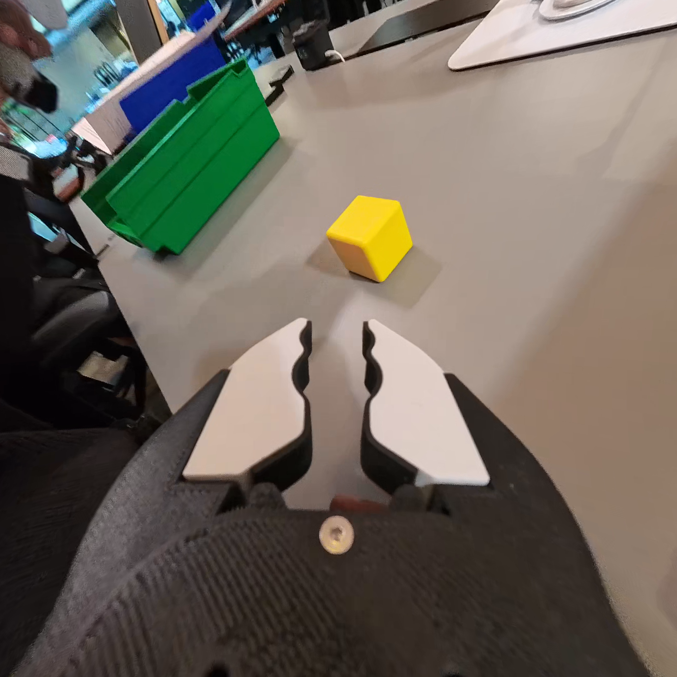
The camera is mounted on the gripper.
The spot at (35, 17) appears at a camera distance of 21 cm.
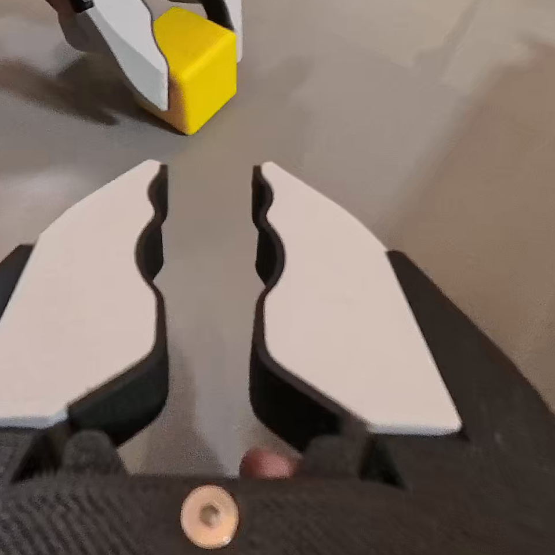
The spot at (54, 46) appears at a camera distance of 25 cm.
